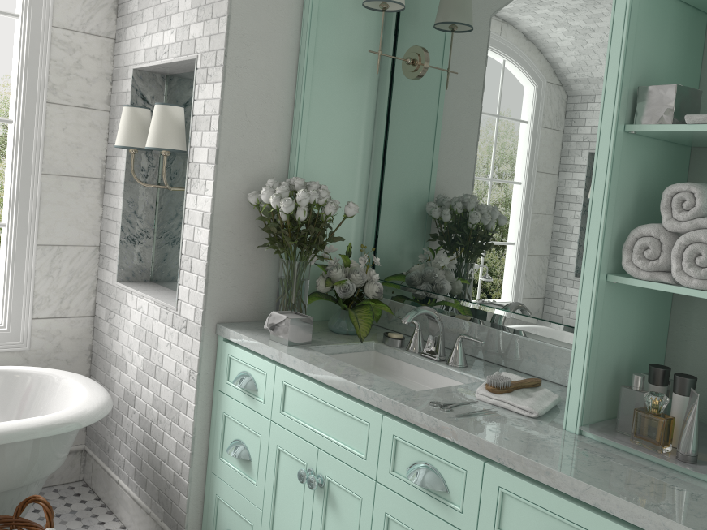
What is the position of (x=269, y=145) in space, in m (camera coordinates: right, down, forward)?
(-0.36, -0.51, 3.07)

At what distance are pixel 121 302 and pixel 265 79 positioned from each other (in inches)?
55.9

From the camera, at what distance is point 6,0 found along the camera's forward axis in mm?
7923

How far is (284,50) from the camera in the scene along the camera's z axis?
304cm

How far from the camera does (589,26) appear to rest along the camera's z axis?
249 centimetres

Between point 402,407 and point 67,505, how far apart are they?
2.39 meters

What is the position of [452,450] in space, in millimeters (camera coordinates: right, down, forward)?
(273, 512, 2016)

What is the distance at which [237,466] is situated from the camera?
115 inches

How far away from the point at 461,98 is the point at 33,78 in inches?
84.5

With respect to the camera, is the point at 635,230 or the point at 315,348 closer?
the point at 635,230

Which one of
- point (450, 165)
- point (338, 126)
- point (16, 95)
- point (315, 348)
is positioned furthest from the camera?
point (16, 95)

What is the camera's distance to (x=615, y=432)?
2.03 metres

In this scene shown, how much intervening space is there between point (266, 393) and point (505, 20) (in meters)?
1.71

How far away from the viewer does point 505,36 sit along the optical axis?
2.77 meters

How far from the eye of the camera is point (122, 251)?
3682mm

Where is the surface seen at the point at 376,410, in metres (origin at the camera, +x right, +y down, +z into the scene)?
(0.07, 0.45, 2.28)

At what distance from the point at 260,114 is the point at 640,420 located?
1350cm

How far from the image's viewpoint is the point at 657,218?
2153 millimetres

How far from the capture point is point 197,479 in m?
3.09

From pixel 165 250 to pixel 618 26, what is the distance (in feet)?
8.16

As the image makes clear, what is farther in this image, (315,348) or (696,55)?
(315,348)

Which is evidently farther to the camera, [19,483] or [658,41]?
[19,483]

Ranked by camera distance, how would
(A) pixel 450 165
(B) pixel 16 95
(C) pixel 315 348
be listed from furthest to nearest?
(B) pixel 16 95 → (A) pixel 450 165 → (C) pixel 315 348
